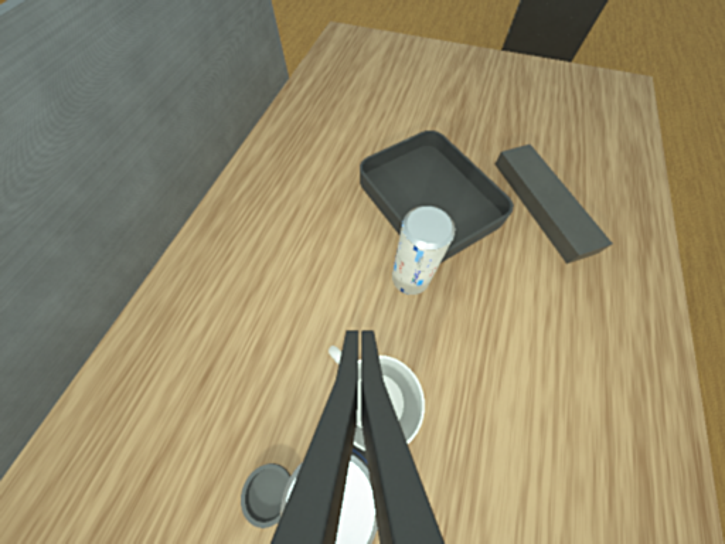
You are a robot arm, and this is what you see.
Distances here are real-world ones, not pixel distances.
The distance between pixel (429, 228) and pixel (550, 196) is 273 millimetres.
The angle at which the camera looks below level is 65°.
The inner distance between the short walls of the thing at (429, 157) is 199 millimetres.
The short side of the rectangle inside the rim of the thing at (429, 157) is 155 millimetres.
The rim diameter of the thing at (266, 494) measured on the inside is 45 millimetres.
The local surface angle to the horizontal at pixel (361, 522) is 0°.
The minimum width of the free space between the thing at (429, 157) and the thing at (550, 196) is 41 millimetres.
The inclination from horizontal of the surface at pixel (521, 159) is 0°.
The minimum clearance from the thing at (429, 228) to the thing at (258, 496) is 245 millimetres.
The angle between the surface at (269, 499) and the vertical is 90°.
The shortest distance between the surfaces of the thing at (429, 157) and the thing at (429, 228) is 6 millimetres.
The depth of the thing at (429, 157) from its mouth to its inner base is 29 millimetres.
